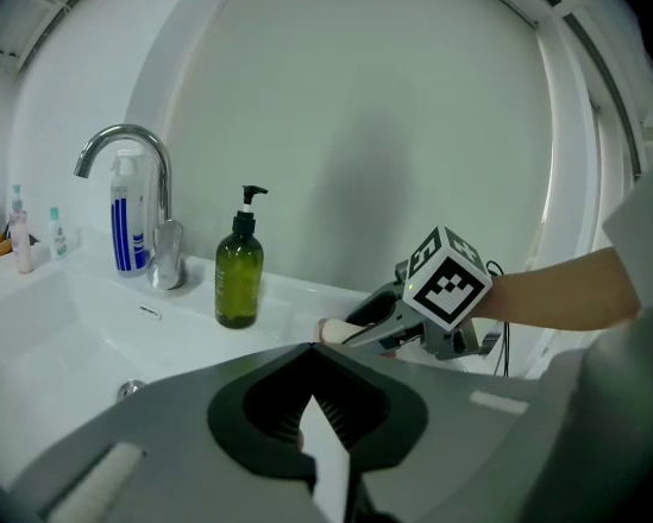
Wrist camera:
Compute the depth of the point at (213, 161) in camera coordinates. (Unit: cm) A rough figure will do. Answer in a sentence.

The point at (213, 161) appears at a camera distance of 40 centimeters.

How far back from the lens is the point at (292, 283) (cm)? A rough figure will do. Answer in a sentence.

Seen from the camera, the point at (292, 283) lies at a depth of 32 centimeters.

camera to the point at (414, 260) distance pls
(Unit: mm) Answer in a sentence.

The point at (414, 260) has a depth from the camera of 193 millimeters.

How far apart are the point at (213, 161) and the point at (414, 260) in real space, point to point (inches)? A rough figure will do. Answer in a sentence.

As the crow flies, the point at (213, 161) to the point at (414, 260) is 21 inches.

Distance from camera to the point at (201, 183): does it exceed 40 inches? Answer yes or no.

No

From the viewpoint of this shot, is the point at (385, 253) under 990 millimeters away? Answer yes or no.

Yes

